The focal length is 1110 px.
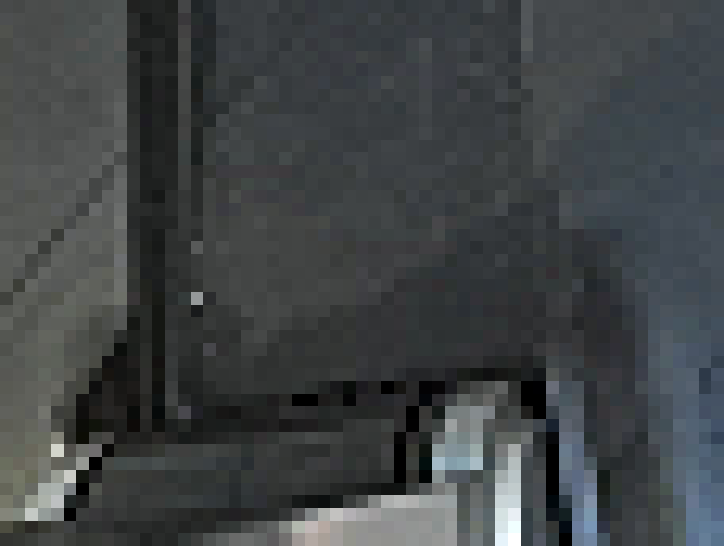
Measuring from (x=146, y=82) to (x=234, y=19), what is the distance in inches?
2.31

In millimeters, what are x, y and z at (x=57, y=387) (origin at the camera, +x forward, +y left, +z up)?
(495, 135, -51)

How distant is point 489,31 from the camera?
485 mm

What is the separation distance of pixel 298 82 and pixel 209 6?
0.074m

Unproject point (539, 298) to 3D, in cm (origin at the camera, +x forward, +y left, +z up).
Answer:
(42.8, -6.9, -1.0)

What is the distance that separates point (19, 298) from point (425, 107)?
206mm

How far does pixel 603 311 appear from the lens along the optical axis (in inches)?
15.96

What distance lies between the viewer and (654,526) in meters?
0.381

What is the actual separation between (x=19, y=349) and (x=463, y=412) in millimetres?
247

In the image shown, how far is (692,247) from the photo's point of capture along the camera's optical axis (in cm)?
39.7

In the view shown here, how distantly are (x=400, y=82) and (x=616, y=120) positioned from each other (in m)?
0.114

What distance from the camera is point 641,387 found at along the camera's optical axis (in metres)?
0.394

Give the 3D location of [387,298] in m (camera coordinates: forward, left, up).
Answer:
(0.468, -0.011, -0.011)

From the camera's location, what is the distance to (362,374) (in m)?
0.463

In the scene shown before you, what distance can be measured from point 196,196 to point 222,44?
0.265ft

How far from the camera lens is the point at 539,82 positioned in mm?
436

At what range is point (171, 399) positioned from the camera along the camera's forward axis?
48.9 cm

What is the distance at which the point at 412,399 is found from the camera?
0.367 metres
